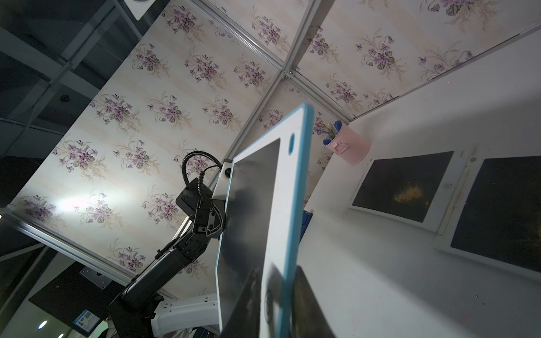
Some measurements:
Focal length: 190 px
**Give the depth of point [308, 118] relative to the camera. Use cm. Tell me briefly.**
Maybe 8.8 cm.

**Could you estimate how far point [176, 263] is from the camera, in cm? Tell me briefly.**
43.5 cm.

**For this image, determine the depth of point [492, 84]. Use cm. Tell me briefly.**
Somewhere near 33.4 cm.

**Would you say point [322, 208] or point [192, 40] is farther from the camera? Answer in a sentence.**
That would be point [192, 40].

**Could you estimate how far point [285, 112] is from the camera, in cm? Answer in a sentence.**
That's 87.8 cm.

**Give me the depth of point [243, 128]. Use cm. Answer in a sentence.**
The camera is 81.7 cm from point [243, 128].

**Determine the distance from point [308, 118] to point [176, 263]. Use cm. Tell me briefly.**
Roughly 47.7 cm in a straight line.

